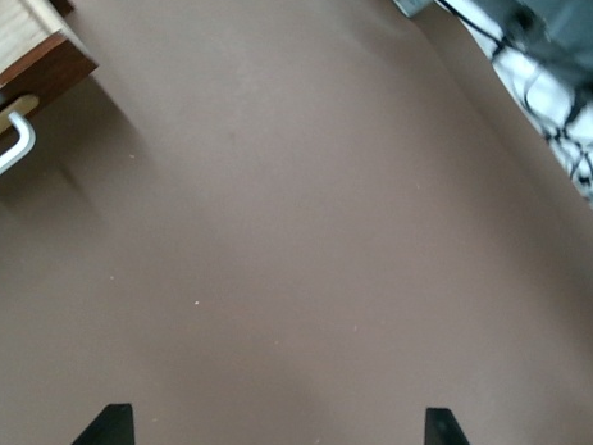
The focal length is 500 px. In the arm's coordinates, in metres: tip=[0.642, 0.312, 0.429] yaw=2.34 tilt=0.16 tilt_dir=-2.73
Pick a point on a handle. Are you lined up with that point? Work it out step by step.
Handle: pixel (19, 150)
Going straight down, the gripper lands at: (285, 300)
Offset right in the image ≈ -0.231 m
Offset up in the image ≈ 0.148 m
Image right, in the arm's axes = (cos(yaw), sin(yaw)) = (cos(2.34), sin(2.34)) = (-0.696, 0.718)
Image up, in the arm's axes = (-sin(yaw), cos(yaw)) = (-0.718, -0.696)
Move = offset right × image right + offset up × image up = -0.231 × (-0.696, 0.718) + 0.148 × (-0.718, -0.696) = (0.055, -0.269) m
Target = tip + move = (0.642, 0.312) + (0.055, -0.269) = (0.697, 0.043) m
Length of the move = √(0.055² + (-0.269)²) = 0.275 m
Lined up (within 0.02 m)? 0.275 ≥ 0.02, so no
